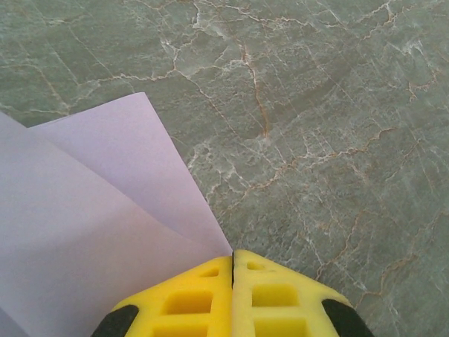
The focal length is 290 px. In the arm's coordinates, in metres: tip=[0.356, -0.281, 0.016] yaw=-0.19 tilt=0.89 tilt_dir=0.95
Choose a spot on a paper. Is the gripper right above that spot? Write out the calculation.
Paper: pixel (89, 219)
Spot straight below the gripper: (232, 268)
Error right in the image ≈ -0.044 m
Error up in the image ≈ 0.014 m
Image right, in the arm's axes = (cos(yaw), sin(yaw)) = (cos(-0.19), sin(-0.19)) = (0.982, -0.189)
Image up, in the arm's axes = (-sin(yaw), cos(yaw)) = (0.189, 0.982)
Move = error right × image right + error up × image up = -0.044 × (0.982, -0.189) + 0.014 × (0.189, 0.982) = (-0.041, 0.022) m
Goal = tip + move = (0.356, -0.281) + (-0.041, 0.022) = (0.315, -0.259) m
Distance to move = √((-0.041)² + 0.022²) = 0.047 m
Lined up (within 0.02 m)? 0.047 ≥ 0.02, so no
